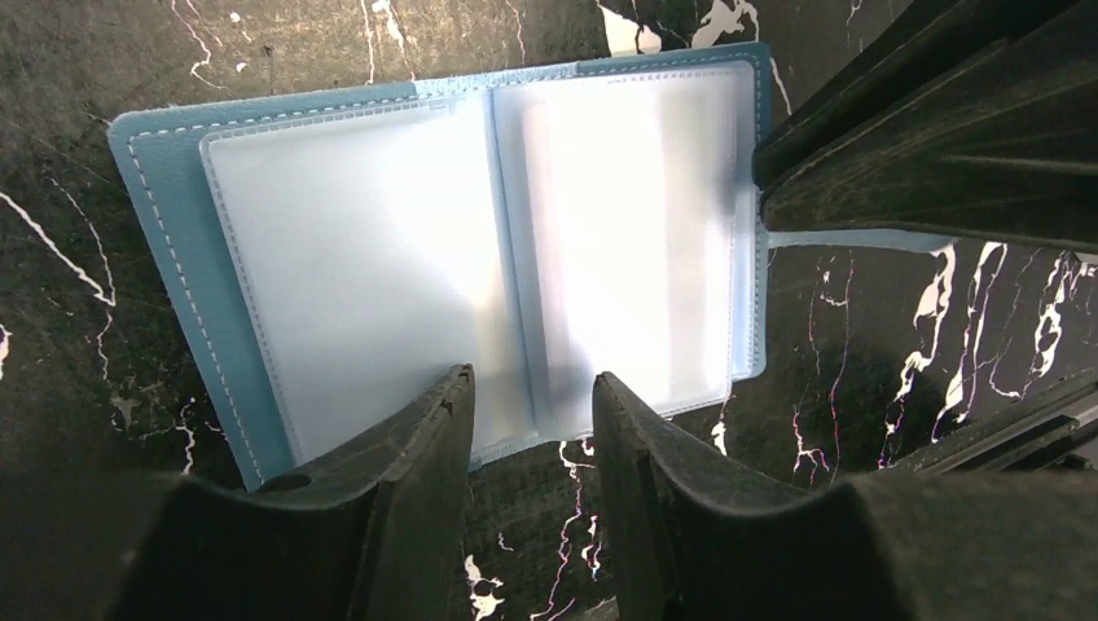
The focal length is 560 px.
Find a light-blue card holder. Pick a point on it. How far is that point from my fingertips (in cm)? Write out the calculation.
Where the fingertips would meet: pixel (529, 382), depth: about 14.9 cm
Light-blue card holder: pixel (497, 220), depth: about 13.9 cm
Ahead = object depth - fingertip depth = 13.9 - 14.9 = -1.0 cm
Right of the fingertips: about -0.8 cm
Down from the fingertips: about -4.1 cm
Distance = sqrt(ahead^2 + right^2 + down^2) = sqrt((-1.0)^2 + (-0.8)^2 + (-4.1)^2) = 4.3 cm
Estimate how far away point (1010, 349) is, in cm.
28.0
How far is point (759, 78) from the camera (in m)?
0.157
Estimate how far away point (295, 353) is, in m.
0.129
